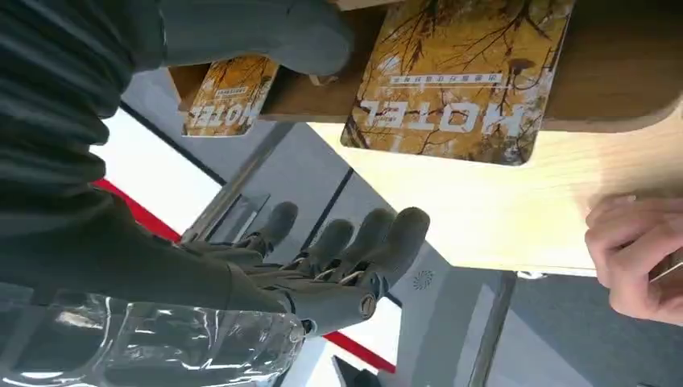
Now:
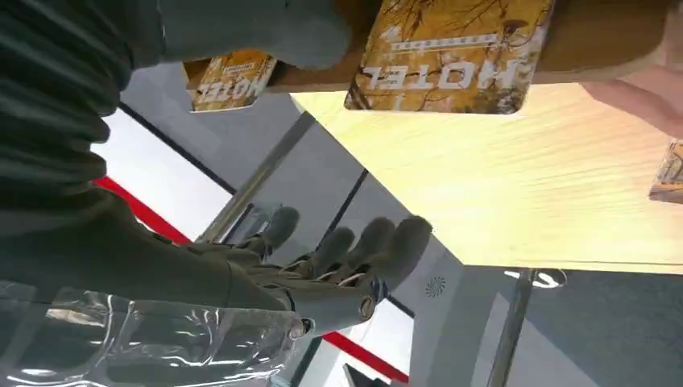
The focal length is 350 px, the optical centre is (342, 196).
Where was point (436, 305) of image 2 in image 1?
[423, 297]
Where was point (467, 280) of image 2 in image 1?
[453, 273]
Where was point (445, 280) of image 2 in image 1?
[433, 274]
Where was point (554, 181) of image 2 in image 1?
[546, 192]
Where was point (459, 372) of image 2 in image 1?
[445, 363]
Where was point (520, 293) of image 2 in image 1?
[505, 284]
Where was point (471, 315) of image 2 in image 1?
[458, 308]
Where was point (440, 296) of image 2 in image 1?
[428, 289]
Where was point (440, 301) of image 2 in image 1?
[428, 295]
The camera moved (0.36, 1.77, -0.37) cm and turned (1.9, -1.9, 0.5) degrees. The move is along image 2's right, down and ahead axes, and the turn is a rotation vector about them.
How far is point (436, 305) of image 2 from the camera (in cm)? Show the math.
In image 1: (423, 297)
Lens distortion: small
With the camera's turn undone = (423, 297) rotated by (-1.9, 1.9, -0.5) degrees = (437, 310)
Disparity in y = 310 - 305 = 5 px, too small to triangulate
Estimated depth ≈ 118.2 cm
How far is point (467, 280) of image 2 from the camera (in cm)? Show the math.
In image 1: (453, 273)
Lens distortion: small
With the camera's turn undone = (453, 273) rotated by (-1.9, 1.9, -0.5) degrees = (468, 285)
Disparity in y = 285 - 280 = 5 px, too small to triangulate
Estimated depth ≈ 120.4 cm
